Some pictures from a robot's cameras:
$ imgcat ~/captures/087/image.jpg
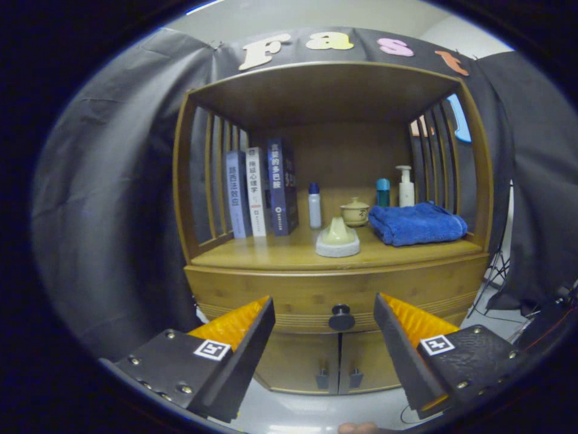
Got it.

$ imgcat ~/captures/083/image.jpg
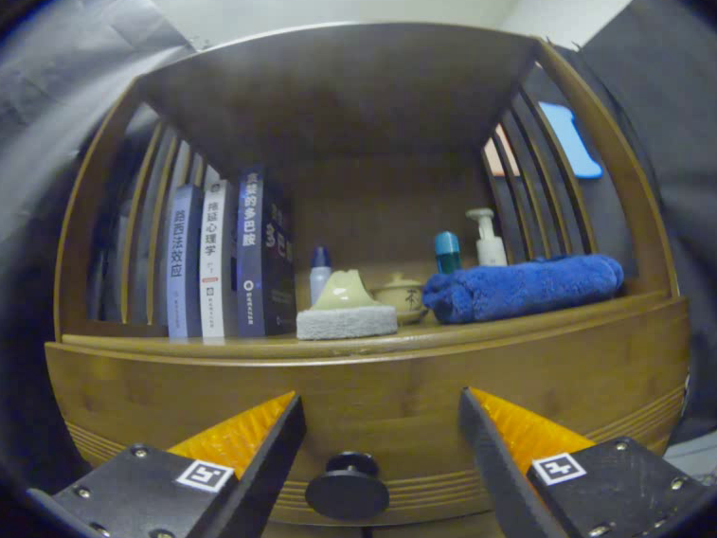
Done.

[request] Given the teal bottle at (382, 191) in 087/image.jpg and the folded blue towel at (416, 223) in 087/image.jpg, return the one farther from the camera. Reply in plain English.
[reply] Out of the teal bottle at (382, 191) in 087/image.jpg and the folded blue towel at (416, 223) in 087/image.jpg, the one further from the camera is the teal bottle.
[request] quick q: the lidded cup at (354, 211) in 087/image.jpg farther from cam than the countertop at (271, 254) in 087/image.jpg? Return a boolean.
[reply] true
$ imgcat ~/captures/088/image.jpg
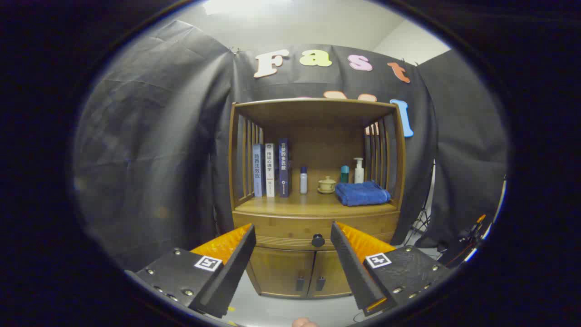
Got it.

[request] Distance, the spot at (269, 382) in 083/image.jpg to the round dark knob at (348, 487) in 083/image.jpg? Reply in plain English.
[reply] distance from the spot at (269, 382) in 083/image.jpg to the round dark knob at (348, 487) in 083/image.jpg is roughly 3 inches
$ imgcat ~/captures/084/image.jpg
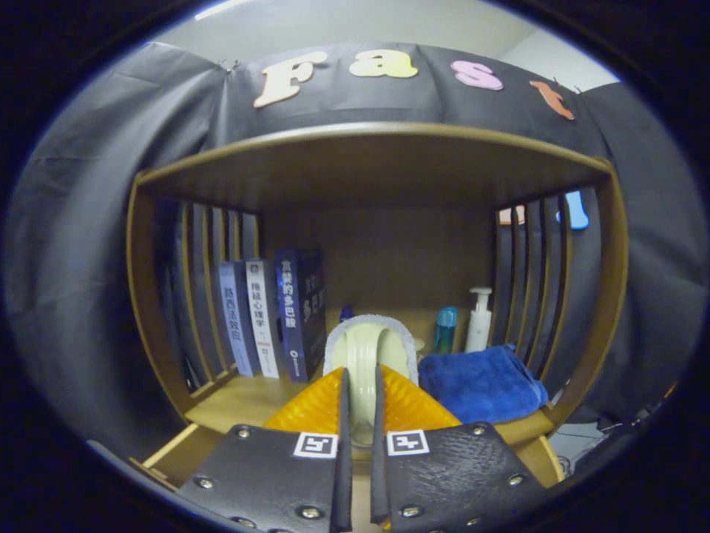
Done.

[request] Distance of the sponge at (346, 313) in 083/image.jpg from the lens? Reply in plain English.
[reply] The sponge at (346, 313) in 083/image.jpg is at a depth of 8 inches.
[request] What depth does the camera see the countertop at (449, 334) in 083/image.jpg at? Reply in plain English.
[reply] Relative to the camera, the countertop at (449, 334) in 083/image.jpg sits at a depth of 6 inches.
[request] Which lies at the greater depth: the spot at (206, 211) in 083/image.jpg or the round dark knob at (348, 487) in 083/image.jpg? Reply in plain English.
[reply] As for the spot at (206, 211) in 083/image.jpg and the round dark knob at (348, 487) in 083/image.jpg, the farther away is the spot at (206, 211) in 083/image.jpg.
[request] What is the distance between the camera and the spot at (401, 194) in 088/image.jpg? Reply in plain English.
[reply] Judging by eye, the spot at (401, 194) in 088/image.jpg is 15 inches from the camera.
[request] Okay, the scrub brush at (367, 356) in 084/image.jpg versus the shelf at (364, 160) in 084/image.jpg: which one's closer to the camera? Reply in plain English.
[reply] The scrub brush at (367, 356) in 084/image.jpg and the shelf at (364, 160) in 084/image.jpg differ in depth, and the closer of them is the scrub brush.
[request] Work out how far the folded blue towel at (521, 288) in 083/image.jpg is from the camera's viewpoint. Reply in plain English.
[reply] Measured from the camera, the folded blue towel at (521, 288) in 083/image.jpg is 9 inches away.
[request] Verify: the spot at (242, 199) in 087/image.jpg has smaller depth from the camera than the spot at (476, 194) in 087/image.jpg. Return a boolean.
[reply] false
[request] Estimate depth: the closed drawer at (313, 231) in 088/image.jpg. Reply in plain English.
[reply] The distance between the lens and the closed drawer at (313, 231) in 088/image.jpg is 15 inches.
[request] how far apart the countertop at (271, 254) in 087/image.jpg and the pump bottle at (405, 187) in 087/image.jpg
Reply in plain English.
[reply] In the real scene, the countertop at (271, 254) in 087/image.jpg and the pump bottle at (405, 187) in 087/image.jpg are separated by 16 inches, point to point.
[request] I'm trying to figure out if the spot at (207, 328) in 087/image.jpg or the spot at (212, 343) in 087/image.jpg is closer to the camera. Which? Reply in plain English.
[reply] Of the spot at (212, 343) in 087/image.jpg and the spot at (207, 328) in 087/image.jpg, the one nearer the lens is the spot at (212, 343) in 087/image.jpg.
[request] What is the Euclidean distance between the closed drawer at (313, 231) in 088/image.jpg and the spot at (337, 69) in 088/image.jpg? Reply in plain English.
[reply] The segment joining the closed drawer at (313, 231) in 088/image.jpg and the spot at (337, 69) in 088/image.jpg has a length of 40 inches.
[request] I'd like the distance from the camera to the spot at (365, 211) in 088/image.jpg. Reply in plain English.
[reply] Looking through the camera, the spot at (365, 211) in 088/image.jpg is about 15 inches away.
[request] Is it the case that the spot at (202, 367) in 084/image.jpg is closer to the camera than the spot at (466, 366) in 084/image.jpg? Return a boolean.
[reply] false
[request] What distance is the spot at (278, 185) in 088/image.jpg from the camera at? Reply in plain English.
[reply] Along the camera's viewing axis, the spot at (278, 185) in 088/image.jpg is 25 inches out.
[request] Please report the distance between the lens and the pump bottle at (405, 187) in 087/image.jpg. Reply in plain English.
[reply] Relative to the camera, the pump bottle at (405, 187) in 087/image.jpg sits at a depth of 18 inches.
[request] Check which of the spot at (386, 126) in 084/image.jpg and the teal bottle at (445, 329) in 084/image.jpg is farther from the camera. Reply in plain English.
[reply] As for the spot at (386, 126) in 084/image.jpg and the teal bottle at (445, 329) in 084/image.jpg, the farther away is the teal bottle at (445, 329) in 084/image.jpg.
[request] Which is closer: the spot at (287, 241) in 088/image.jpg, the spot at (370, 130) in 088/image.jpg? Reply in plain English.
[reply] In the comparison between the spot at (287, 241) in 088/image.jpg and the spot at (370, 130) in 088/image.jpg, the closer to the camera is the spot at (287, 241) in 088/image.jpg.
